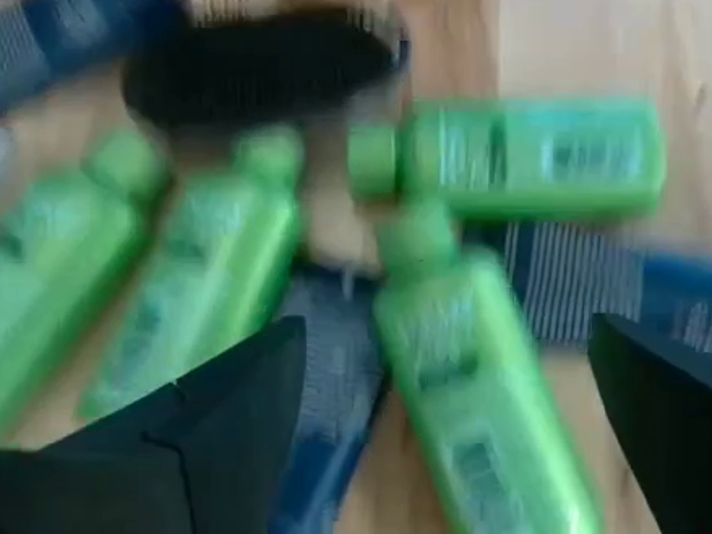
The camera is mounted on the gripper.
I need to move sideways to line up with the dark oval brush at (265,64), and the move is 6.1 centimetres to the left.
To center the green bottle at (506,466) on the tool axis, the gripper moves 1.3 centimetres to the right and 3.8 centimetres down.
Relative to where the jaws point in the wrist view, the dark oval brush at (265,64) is 4.9 centimetres up.
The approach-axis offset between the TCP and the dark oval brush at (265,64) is 10.1 centimetres.
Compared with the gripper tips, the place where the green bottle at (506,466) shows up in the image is lower.
